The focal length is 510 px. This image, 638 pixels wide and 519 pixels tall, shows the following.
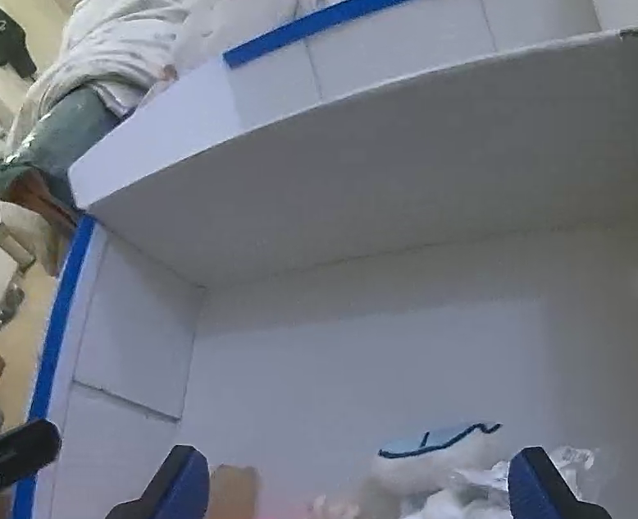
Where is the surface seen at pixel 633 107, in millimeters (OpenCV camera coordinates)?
(133, -70, 181)

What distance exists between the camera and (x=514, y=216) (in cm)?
26.4

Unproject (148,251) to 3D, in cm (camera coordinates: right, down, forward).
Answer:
(-12.4, -0.8, 35.2)

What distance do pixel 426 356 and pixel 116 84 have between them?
0.63 meters

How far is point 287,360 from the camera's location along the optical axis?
12.57 inches

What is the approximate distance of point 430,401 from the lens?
25.4 centimetres

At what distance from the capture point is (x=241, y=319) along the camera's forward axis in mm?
360

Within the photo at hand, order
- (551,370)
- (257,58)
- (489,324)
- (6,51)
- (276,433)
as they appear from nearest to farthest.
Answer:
1. (551,370)
2. (489,324)
3. (276,433)
4. (257,58)
5. (6,51)

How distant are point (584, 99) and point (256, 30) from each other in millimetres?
716

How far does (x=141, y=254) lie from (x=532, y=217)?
262 mm

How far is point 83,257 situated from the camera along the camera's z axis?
0.30 meters

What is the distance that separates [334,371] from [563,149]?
17.9cm

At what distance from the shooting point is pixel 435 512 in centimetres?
17.7

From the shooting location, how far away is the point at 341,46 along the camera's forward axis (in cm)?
42.8

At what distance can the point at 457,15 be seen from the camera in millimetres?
376

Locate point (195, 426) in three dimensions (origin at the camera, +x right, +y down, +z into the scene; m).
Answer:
(-0.089, 0.116, 0.336)

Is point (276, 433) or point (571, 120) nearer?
point (571, 120)

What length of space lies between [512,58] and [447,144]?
0.06 metres

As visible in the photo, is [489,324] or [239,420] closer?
[489,324]

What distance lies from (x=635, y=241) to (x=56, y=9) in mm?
4019

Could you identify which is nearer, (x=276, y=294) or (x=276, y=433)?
(x=276, y=433)

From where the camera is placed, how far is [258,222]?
12.11 inches

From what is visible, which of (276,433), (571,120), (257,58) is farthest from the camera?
(257,58)
